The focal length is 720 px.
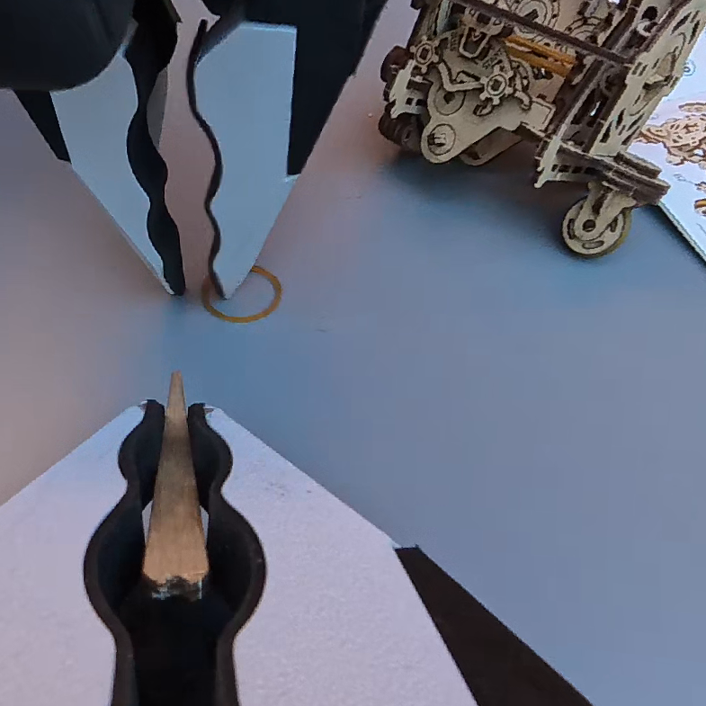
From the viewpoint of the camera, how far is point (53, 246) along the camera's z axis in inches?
10.58

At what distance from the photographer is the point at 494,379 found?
0.249m

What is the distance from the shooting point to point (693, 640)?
0.651ft

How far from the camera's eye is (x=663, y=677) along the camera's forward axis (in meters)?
0.191
